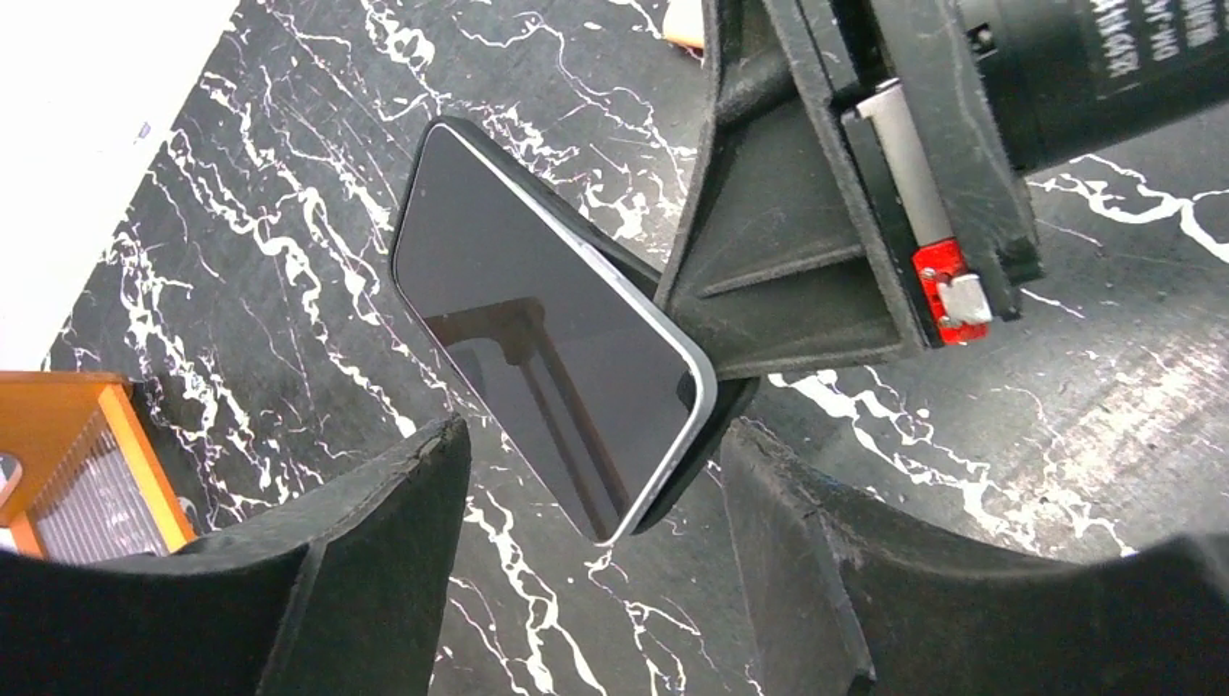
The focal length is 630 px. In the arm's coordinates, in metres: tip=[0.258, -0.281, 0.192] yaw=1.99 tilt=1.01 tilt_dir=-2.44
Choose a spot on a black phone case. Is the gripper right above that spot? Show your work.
Black phone case: at (647, 279)
Spot straight below the gripper: (639, 424)
Gap right in the image ~ 0.005 m
Gap up in the image ~ 0.040 m
Image right, in the arm's axes = (cos(yaw), sin(yaw)) = (cos(1.99), sin(1.99)) = (-0.407, 0.913)
Image up, in the arm's axes = (-sin(yaw), cos(yaw)) = (-0.913, -0.407)
Move = gap right * image right + gap up * image up = 0.005 * (-0.407, 0.913) + 0.040 * (-0.913, -0.407) = (-0.039, -0.012) m
New position = tip + move = (0.258, -0.281) + (-0.039, -0.012) = (0.219, -0.293) m
Distance to move = sqrt((-0.039)**2 + (-0.012)**2) = 0.041 m
Lined up (within 0.02 m)? 0.041 >= 0.02, so no
